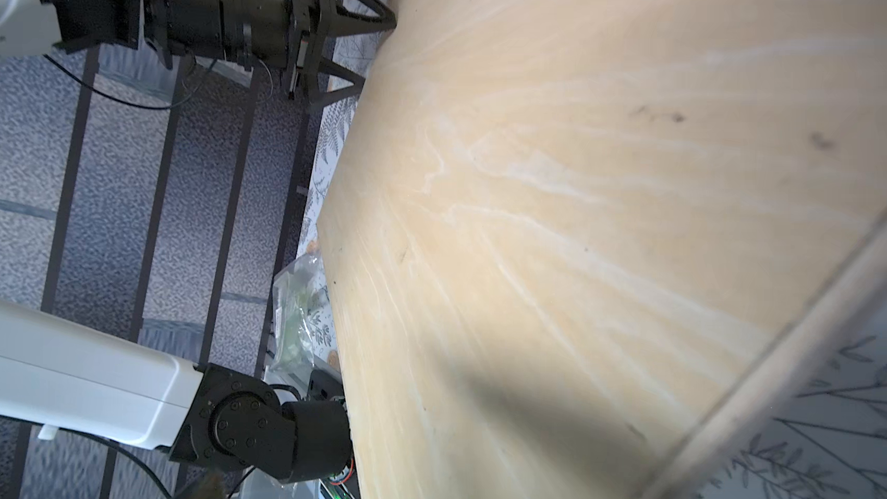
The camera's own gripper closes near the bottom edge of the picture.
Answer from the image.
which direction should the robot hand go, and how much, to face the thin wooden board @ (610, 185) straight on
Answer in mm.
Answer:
The end effector points straight at the thin wooden board after shifting 46 mm right and 72 mm up.
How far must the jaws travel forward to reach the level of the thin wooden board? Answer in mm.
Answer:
The approach-axis offset between the TCP and the thin wooden board is 15 mm.
